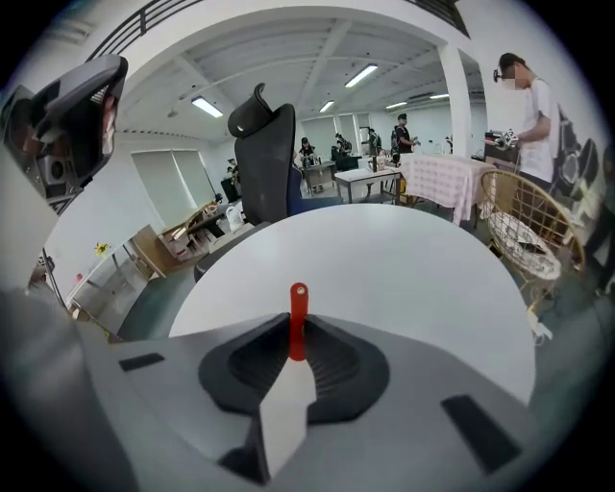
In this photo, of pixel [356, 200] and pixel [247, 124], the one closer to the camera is pixel [247, 124].
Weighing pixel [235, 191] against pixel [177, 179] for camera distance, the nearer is pixel [177, 179].
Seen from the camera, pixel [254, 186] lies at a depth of 68 cm.
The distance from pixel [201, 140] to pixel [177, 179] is 222 cm.
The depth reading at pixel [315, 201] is 116 cm.
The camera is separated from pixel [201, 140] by 406 cm.
